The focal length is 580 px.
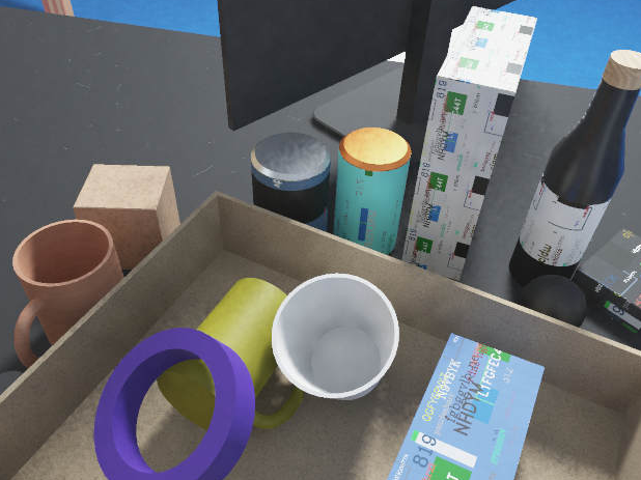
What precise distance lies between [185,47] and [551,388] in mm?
735

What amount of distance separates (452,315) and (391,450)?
124mm

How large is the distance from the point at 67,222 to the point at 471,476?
0.358 metres

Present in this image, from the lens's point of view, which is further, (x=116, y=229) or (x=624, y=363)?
(x=116, y=229)

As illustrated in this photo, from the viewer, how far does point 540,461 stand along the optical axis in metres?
0.436

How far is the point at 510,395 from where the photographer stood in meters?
0.395

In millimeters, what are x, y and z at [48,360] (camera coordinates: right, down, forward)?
(-192, 85, 406)

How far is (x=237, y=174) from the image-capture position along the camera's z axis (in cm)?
68.3

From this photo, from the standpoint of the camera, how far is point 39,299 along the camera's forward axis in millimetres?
429

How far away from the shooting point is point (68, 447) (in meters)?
0.432

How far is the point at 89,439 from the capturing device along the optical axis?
0.438 m

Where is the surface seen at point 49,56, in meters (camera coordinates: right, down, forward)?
(-0.413, -0.279, 0.877)

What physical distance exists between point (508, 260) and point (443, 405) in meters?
0.250

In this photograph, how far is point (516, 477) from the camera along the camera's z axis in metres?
0.427

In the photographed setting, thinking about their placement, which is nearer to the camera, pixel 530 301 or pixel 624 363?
pixel 624 363

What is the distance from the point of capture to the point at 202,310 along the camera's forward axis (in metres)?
0.530

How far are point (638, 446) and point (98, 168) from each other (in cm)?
50.9

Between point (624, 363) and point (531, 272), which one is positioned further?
point (531, 272)

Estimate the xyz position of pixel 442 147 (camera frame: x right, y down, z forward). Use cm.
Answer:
(10.2, -7.7, 48.0)

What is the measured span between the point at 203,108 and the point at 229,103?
0.255m

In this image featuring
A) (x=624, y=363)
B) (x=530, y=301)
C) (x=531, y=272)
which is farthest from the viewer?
(x=531, y=272)

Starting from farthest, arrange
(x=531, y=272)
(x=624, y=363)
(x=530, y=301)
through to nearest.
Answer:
(x=531, y=272), (x=530, y=301), (x=624, y=363)

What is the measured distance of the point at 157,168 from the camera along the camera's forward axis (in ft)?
1.823
